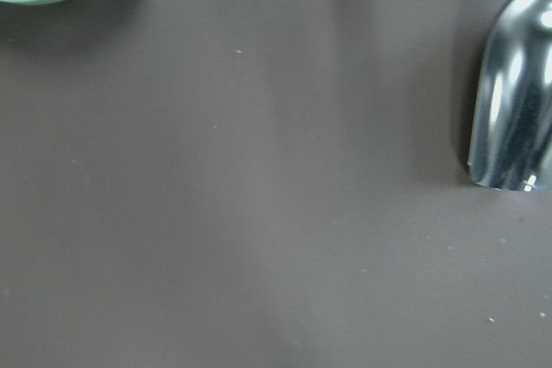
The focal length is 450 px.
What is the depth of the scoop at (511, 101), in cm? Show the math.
Physical size ≈ 12.9 cm
Endpoints: (511, 0), (511, 189)
Size in the image = 189 - 0 = 189 px
Distance from the camera = focal length * physical size / size in the image = 450 * 12.9 / 189 = 30.7 cm
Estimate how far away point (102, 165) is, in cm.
33.9
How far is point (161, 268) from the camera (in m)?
0.347
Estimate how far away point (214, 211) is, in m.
0.341
